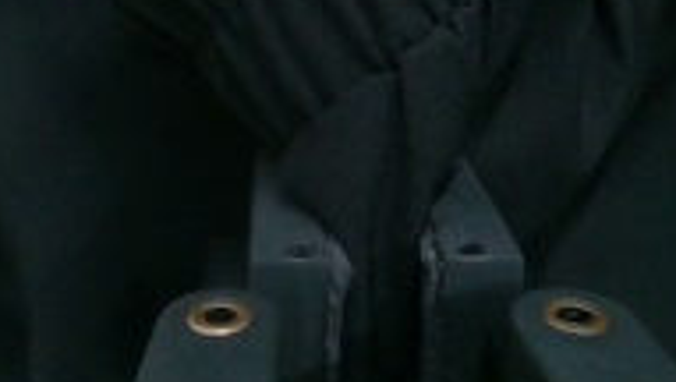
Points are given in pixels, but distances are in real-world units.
### how far apart pixel (557, 40) and pixel (253, 369)
8.3 cm

### Seen from the camera, which is farther off, pixel (316, 344) or pixel (76, 224)?
Pixel (76, 224)

### What depth does the camera see pixel (596, 83) at?
13.5 cm

### Out of pixel (557, 40) and pixel (338, 182), which one is the farther away?
Pixel (557, 40)

### Which is farther away in this picture, pixel (384, 284) or pixel (253, 369)?
Pixel (384, 284)

### How far apart are pixel (316, 344) and pixel (338, 182) in real space, point to point?
1.9 cm

